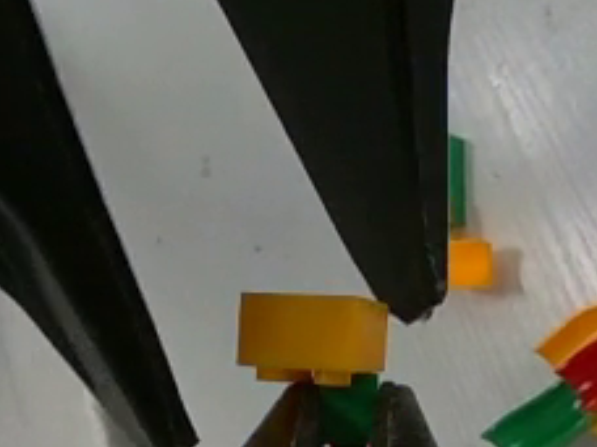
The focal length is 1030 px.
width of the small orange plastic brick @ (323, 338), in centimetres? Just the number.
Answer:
1.0
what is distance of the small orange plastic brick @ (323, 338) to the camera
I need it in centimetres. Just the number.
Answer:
13.0
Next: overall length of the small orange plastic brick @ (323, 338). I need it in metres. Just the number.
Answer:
0.019
